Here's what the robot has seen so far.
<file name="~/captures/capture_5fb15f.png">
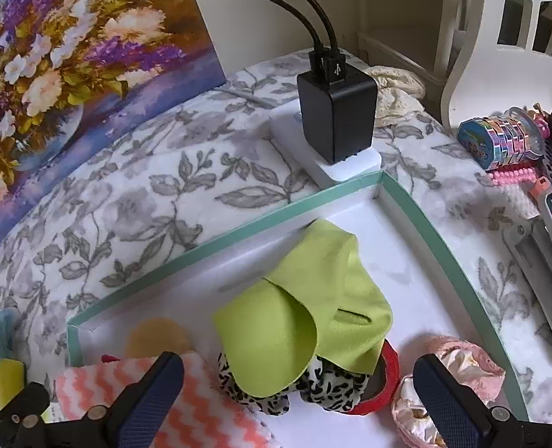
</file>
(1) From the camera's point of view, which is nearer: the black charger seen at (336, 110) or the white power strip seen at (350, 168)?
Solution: the black charger
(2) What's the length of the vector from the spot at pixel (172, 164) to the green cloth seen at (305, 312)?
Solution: about 23.6 centimeters
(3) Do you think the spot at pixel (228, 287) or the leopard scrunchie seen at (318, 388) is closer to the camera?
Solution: the leopard scrunchie seen at (318, 388)
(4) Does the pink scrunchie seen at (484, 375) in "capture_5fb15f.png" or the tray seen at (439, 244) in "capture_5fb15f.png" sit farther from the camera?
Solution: the tray
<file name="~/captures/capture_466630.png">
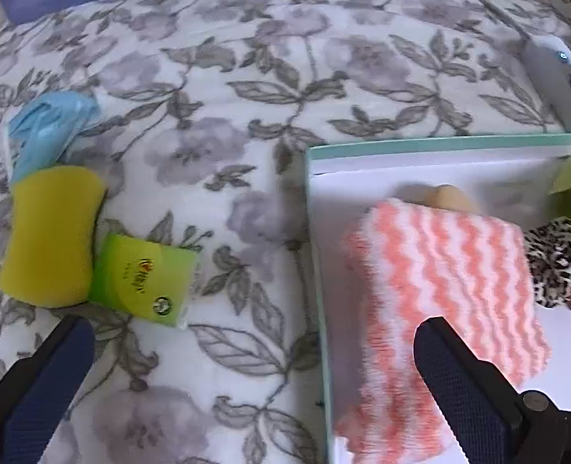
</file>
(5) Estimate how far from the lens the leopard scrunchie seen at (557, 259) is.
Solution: about 19.1 centimeters
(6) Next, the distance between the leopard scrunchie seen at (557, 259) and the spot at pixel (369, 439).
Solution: about 15.1 centimeters
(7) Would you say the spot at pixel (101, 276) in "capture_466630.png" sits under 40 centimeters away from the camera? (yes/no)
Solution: yes
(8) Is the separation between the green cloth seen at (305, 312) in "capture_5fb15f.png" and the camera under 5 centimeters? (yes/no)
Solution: no
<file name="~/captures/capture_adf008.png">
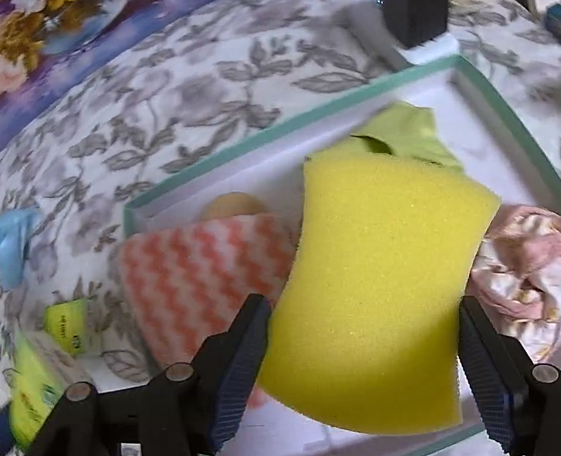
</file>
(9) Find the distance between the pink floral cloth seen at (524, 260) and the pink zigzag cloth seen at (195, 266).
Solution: about 17.9 centimeters
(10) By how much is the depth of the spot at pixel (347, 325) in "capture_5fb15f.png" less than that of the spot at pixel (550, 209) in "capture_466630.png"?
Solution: 12.3 centimeters
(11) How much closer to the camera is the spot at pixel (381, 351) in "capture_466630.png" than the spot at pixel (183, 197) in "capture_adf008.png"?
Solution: 12.0 centimeters
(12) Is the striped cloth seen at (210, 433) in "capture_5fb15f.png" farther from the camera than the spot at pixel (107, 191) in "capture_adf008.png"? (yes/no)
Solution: no
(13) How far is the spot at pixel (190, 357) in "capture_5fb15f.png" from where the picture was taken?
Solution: about 13.7 centimeters
